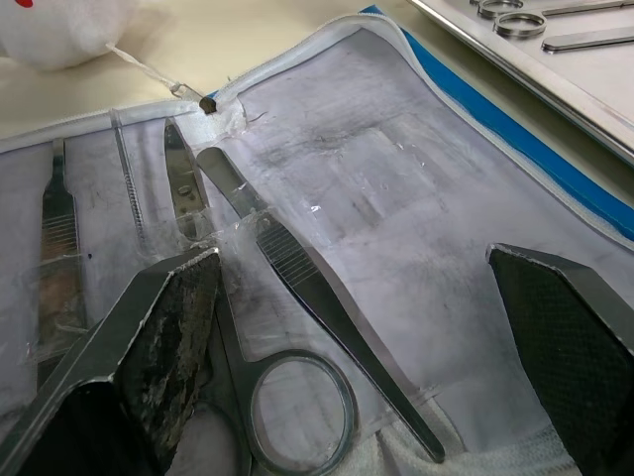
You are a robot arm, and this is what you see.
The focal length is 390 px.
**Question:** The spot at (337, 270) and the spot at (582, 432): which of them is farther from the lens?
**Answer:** the spot at (337, 270)

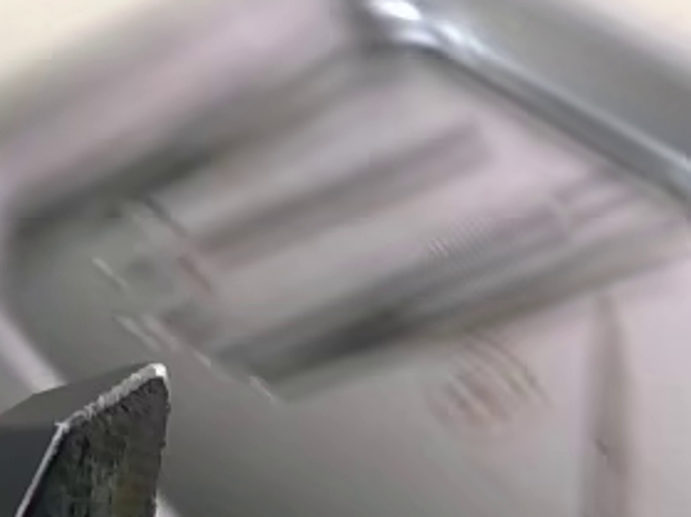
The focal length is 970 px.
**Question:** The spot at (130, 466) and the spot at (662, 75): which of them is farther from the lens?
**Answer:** the spot at (662, 75)

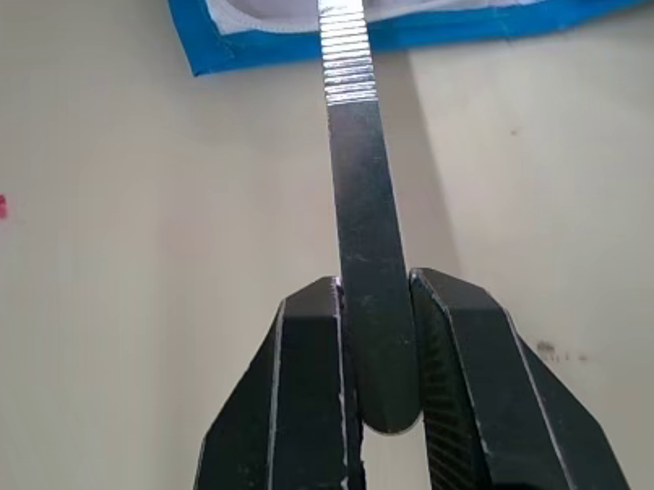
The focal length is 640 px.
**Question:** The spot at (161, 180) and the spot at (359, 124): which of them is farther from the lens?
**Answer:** the spot at (161, 180)

